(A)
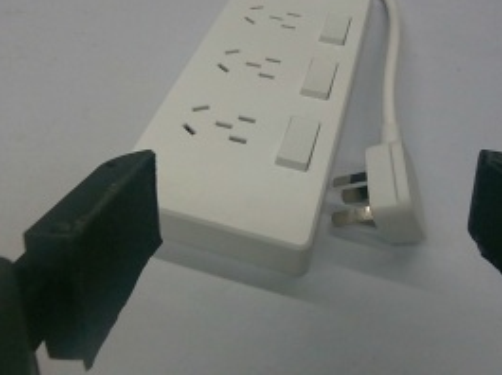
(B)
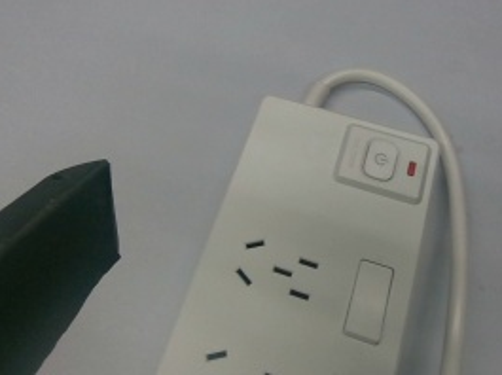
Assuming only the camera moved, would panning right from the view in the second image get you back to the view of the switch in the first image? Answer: yes
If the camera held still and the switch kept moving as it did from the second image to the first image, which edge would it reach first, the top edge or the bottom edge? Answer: the top edge
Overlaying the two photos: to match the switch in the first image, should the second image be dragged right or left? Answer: left
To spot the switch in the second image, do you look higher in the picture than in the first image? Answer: no
